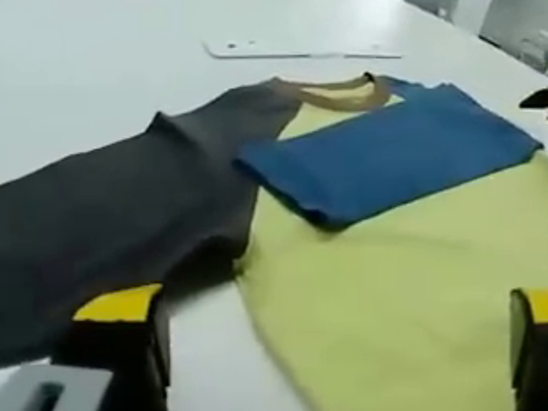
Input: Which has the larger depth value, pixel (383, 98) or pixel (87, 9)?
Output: pixel (87, 9)
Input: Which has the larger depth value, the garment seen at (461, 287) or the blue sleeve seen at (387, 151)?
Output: blue sleeve
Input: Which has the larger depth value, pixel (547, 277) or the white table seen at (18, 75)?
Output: white table seen at (18, 75)
